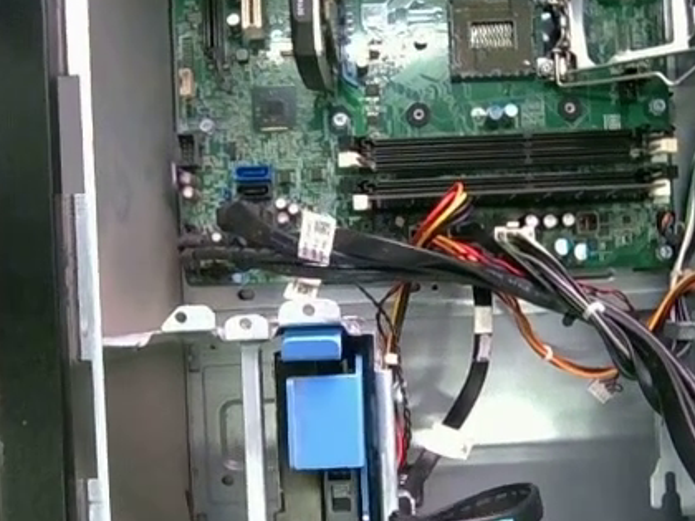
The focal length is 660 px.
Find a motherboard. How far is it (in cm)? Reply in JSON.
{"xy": [371, 55], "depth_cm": 32.2}
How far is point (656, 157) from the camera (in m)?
0.318
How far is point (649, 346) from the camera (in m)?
0.252
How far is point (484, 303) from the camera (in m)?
0.279
